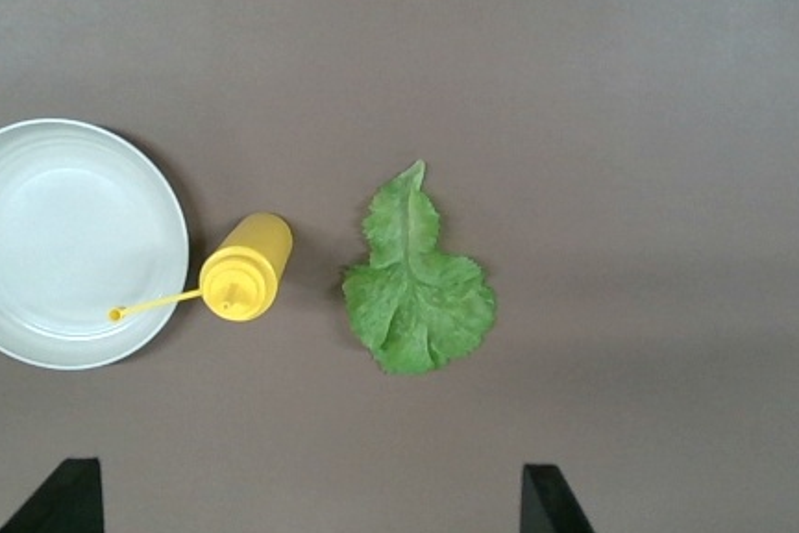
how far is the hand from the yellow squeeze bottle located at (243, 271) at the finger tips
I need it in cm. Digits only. 27.5
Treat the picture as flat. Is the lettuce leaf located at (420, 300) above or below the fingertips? above
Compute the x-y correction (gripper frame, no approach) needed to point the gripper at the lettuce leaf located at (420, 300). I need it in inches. right: 2.3, down: 2.0
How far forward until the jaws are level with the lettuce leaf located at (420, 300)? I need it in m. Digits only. 0.400
